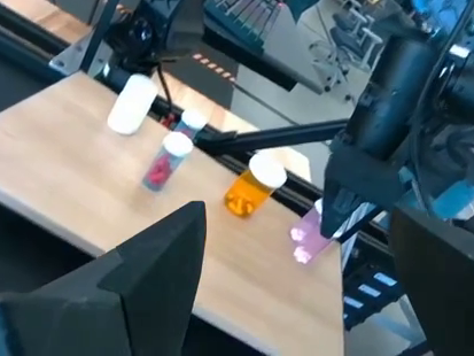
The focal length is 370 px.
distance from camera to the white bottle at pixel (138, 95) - 39.5 cm
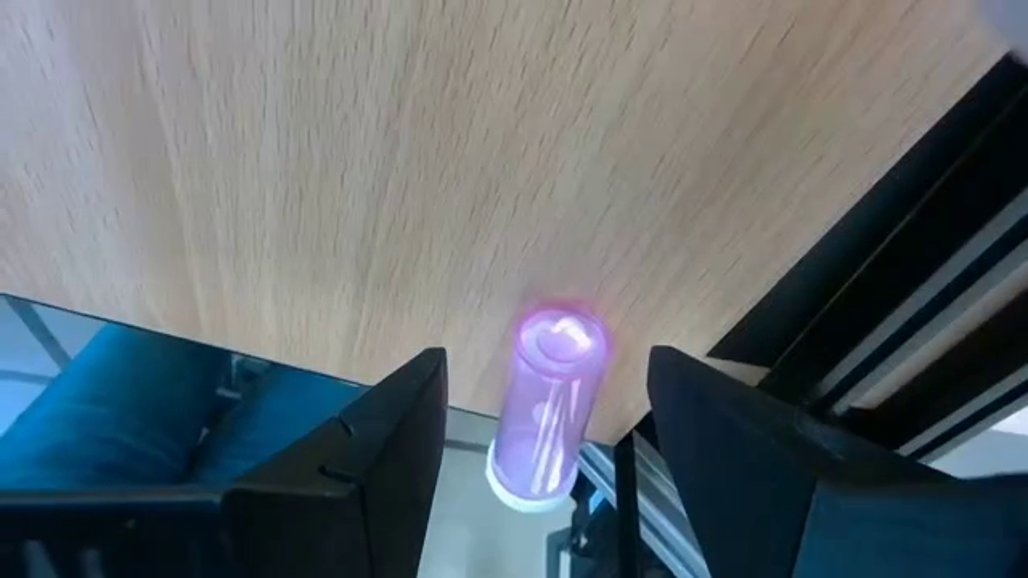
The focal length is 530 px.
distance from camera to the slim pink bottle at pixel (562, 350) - 12.7 cm
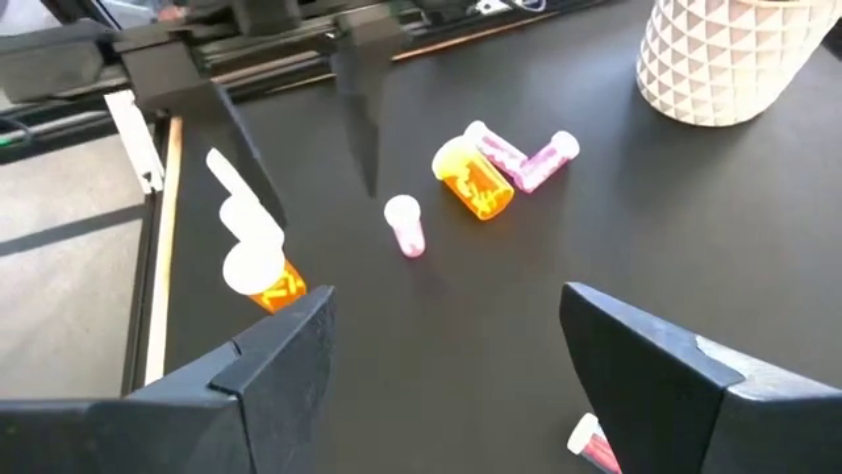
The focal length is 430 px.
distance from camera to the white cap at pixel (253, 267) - 31.9 cm
